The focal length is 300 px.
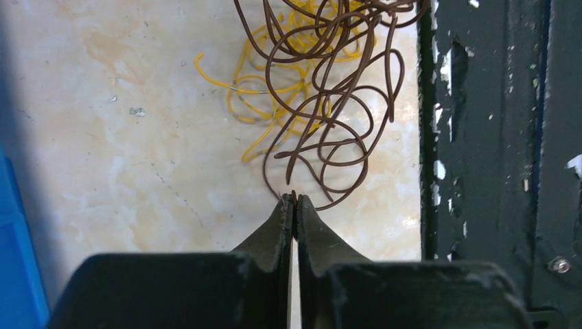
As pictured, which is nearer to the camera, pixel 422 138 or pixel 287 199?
pixel 287 199

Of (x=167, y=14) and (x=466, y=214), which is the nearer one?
(x=167, y=14)

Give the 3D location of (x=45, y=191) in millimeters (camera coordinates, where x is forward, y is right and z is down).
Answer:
(180, -153, 17)

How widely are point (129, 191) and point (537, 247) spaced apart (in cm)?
25.7

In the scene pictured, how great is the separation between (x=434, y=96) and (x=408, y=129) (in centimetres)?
2.4

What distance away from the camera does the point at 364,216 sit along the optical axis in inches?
7.38

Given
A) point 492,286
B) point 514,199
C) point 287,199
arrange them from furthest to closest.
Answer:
1. point 514,199
2. point 287,199
3. point 492,286

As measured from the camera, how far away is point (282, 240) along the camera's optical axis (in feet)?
0.291

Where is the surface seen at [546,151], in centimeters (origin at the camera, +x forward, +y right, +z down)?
(17.4, 14.9, -0.8)

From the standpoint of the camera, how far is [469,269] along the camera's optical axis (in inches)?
1.31

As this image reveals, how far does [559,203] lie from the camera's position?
0.591 ft

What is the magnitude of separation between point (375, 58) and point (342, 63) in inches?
0.73

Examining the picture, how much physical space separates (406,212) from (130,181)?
172 millimetres

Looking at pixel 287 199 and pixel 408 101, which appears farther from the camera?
pixel 408 101

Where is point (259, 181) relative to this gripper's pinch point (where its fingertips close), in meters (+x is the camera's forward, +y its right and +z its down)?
(0.032, -0.022, -0.009)

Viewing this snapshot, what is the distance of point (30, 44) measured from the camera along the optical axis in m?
0.164

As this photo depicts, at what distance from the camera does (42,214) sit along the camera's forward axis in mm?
182

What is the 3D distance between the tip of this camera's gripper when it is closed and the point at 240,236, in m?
0.059

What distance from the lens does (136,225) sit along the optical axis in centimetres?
18.5

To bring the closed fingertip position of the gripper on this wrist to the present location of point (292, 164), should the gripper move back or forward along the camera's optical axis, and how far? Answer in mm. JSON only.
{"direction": "forward", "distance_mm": 30}

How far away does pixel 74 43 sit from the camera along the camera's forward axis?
0.538 ft

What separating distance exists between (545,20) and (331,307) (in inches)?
8.25

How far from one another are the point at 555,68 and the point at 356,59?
112 millimetres

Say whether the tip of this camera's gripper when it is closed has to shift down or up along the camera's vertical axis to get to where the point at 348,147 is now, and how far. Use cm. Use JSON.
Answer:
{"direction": "up", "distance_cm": 2.9}

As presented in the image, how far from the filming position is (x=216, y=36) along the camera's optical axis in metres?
0.165

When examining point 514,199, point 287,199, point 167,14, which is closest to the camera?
point 287,199

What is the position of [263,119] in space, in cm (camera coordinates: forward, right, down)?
(17.4, -1.9, -2.6)
